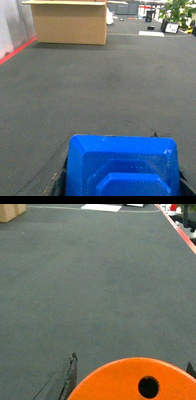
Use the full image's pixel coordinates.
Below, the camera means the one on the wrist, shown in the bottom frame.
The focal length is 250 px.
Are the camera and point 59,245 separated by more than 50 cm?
yes
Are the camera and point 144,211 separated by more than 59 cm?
yes
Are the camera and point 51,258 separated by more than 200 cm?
no
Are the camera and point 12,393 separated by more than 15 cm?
yes
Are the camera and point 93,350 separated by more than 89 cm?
no
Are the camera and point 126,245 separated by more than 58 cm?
yes
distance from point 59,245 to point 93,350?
about 57.0 cm
